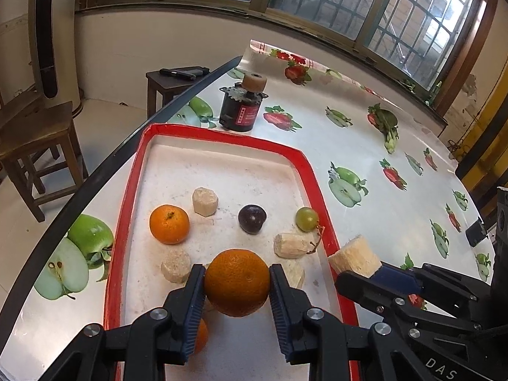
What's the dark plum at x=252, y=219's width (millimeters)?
About 26 millimeters
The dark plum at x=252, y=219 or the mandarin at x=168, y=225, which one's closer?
The mandarin
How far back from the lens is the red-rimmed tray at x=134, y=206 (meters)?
About 0.21 meters
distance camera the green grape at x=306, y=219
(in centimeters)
About 24 centimeters
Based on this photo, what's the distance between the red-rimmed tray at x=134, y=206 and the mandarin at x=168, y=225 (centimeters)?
About 5 centimeters
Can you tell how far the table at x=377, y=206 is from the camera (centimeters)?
About 32 centimeters
